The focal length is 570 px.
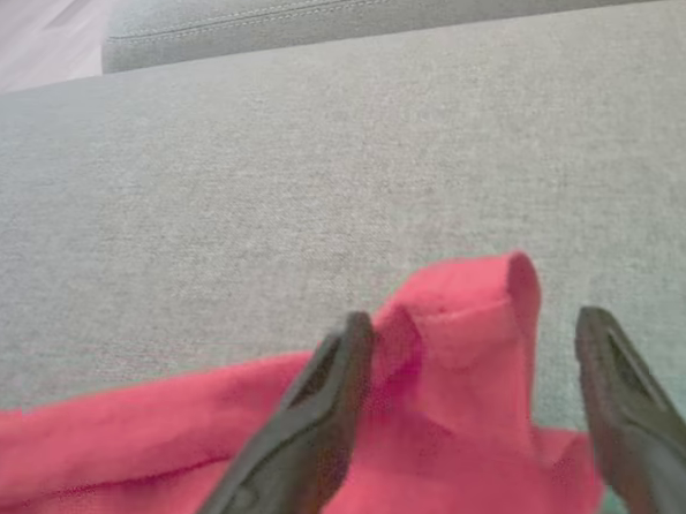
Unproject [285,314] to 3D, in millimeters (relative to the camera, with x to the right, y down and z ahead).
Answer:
(-17, 18, 182)

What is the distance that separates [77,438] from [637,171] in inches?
6.67

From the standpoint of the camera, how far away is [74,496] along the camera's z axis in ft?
0.399

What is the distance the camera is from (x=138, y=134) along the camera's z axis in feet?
1.007

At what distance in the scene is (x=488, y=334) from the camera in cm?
9.5

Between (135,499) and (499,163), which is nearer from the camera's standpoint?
(135,499)

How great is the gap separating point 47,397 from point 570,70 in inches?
8.88

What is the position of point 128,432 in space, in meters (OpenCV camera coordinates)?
(-0.041, 0.035, 0.120)

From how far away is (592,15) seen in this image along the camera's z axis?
0.883 feet

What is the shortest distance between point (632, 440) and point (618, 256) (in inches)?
3.72

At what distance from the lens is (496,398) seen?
9.8cm

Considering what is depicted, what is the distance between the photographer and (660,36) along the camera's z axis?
233 millimetres

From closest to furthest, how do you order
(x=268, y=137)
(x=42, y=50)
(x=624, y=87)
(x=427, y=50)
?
(x=624, y=87), (x=268, y=137), (x=427, y=50), (x=42, y=50)

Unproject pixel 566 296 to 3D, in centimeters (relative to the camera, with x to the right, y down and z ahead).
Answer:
(6.2, 1.1, 15.0)

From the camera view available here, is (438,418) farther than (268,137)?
No

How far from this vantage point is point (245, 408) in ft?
0.397

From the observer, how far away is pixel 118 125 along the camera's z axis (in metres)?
0.325

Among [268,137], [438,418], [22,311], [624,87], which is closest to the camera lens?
[438,418]

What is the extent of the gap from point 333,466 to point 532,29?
257 mm

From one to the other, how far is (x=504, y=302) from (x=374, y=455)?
0.046m

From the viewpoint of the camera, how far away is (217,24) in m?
0.523

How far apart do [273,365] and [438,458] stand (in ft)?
0.130

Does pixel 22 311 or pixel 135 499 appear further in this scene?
pixel 22 311
